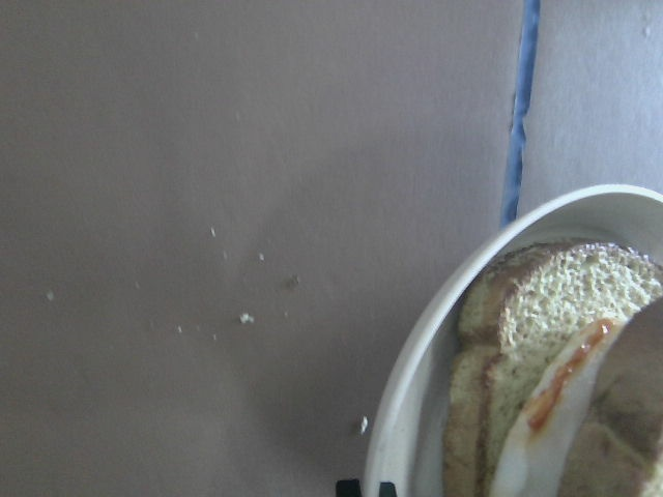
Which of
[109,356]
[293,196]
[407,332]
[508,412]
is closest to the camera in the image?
[508,412]

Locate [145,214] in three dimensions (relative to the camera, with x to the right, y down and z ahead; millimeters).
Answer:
(-69, -14, 178)

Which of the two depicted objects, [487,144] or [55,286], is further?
[487,144]

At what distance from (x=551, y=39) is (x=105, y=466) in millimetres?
277

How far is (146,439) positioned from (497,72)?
22.2cm

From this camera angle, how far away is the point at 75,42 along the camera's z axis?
16.7cm

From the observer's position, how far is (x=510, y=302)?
16.2 cm

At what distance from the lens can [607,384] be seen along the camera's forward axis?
0.460 feet

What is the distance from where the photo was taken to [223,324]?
191 millimetres

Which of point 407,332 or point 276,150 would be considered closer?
point 276,150

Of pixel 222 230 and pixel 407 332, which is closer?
pixel 222 230

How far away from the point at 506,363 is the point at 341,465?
9.5 centimetres

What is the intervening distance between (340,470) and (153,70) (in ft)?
0.591

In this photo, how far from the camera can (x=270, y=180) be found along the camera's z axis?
0.195m

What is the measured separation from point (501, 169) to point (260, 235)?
124 millimetres

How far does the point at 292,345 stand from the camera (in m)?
0.201

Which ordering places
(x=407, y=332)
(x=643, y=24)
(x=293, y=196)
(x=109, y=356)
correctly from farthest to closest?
(x=643, y=24)
(x=407, y=332)
(x=293, y=196)
(x=109, y=356)

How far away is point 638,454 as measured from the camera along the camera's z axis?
0.415 feet

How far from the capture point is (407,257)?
0.219 meters

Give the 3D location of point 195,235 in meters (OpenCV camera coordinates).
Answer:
(-0.053, -0.006, 0.185)

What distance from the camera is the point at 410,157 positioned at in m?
0.217

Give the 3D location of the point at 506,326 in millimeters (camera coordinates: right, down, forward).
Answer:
(58, 25, 160)

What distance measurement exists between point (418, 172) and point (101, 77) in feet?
0.436
